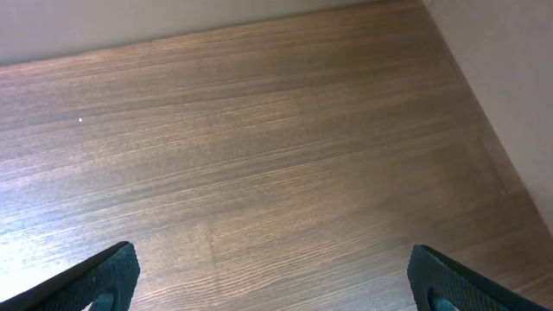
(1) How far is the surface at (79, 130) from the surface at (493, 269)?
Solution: 24.0 inches
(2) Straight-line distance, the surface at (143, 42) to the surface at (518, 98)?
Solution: 22.8 inches
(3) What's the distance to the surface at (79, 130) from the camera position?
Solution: 14.8 inches
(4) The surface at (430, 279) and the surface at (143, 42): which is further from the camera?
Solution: the surface at (143, 42)
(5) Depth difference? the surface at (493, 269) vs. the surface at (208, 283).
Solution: 2.1 inches
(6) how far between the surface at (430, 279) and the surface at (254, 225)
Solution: 11.9 inches
